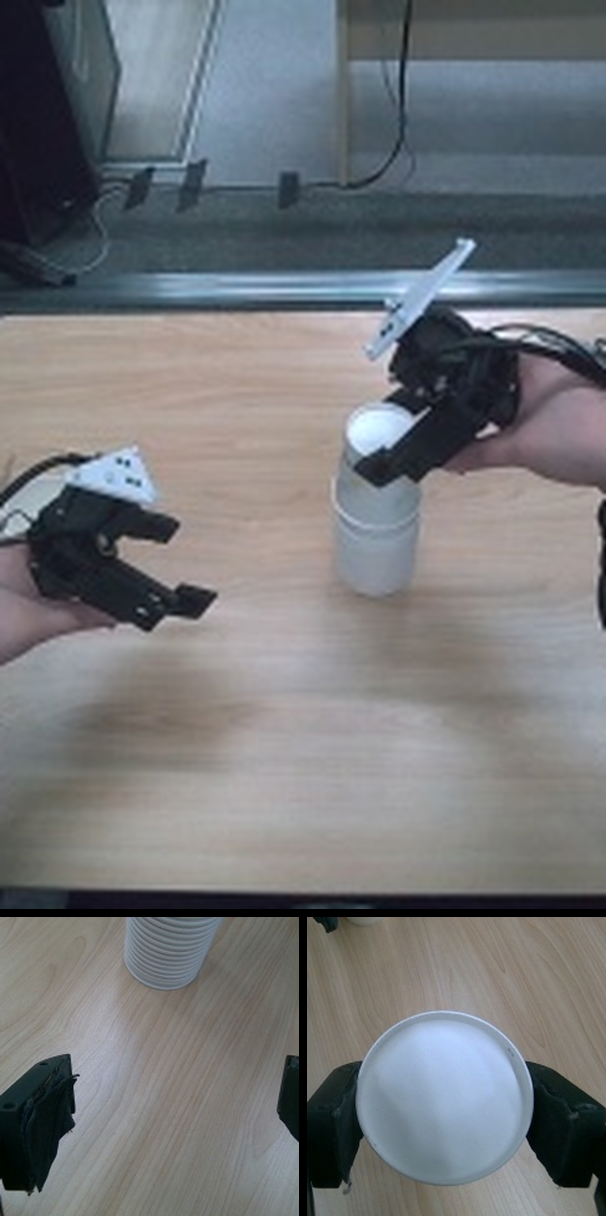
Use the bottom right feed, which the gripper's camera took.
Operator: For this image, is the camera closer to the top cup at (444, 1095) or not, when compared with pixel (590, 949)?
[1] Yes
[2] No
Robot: 1
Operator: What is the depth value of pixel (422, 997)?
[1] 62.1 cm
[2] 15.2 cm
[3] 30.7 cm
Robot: 3
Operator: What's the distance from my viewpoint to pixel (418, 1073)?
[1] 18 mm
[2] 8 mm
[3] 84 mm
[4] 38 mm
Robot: 3
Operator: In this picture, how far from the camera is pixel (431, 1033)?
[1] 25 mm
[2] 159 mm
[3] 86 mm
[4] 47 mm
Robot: 3
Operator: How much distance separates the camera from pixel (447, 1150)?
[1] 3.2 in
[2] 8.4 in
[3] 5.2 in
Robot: 1
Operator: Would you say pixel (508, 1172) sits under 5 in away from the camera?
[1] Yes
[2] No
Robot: 2
